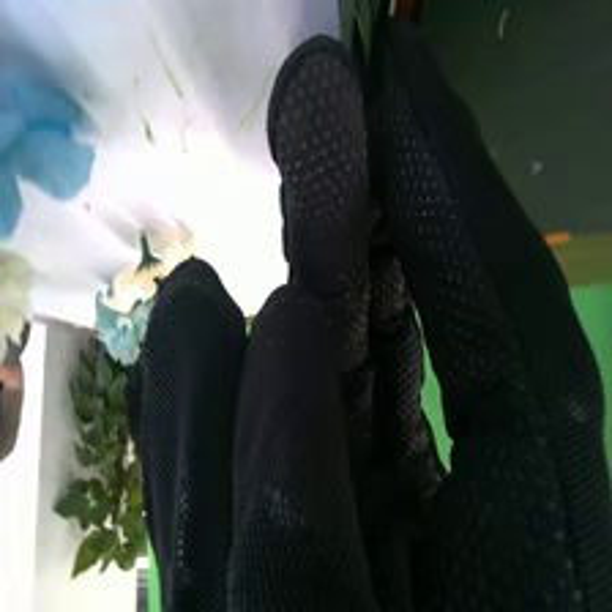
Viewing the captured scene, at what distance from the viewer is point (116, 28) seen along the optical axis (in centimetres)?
8.8

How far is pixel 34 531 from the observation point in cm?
220.4

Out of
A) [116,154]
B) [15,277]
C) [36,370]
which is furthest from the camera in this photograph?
[36,370]

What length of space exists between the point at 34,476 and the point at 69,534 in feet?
1.154

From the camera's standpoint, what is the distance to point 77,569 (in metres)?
2.342

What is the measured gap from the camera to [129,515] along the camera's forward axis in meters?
2.591

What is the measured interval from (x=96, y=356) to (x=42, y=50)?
9.794 ft

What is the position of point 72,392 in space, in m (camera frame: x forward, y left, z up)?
(2.456, 1.899, -0.399)

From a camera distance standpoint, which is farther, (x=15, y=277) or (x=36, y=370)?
(x=36, y=370)

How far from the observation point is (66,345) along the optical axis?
8.065ft

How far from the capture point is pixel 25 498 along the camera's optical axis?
2220 millimetres

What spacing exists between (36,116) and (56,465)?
297.4 cm

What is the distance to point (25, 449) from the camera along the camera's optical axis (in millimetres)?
2243

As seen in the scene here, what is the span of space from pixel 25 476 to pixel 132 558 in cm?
84.4

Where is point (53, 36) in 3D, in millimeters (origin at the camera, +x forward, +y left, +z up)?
(90, 75, 44)

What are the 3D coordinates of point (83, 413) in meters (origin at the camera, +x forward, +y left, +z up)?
(2.470, 1.822, -0.501)

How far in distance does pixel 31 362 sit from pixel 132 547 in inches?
44.44

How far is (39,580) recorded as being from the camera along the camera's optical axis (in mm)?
2203

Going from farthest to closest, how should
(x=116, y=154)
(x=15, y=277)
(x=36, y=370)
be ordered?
1. (x=36, y=370)
2. (x=15, y=277)
3. (x=116, y=154)

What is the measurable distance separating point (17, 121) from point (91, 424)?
2.925 metres

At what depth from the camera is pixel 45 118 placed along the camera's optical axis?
0.347ft
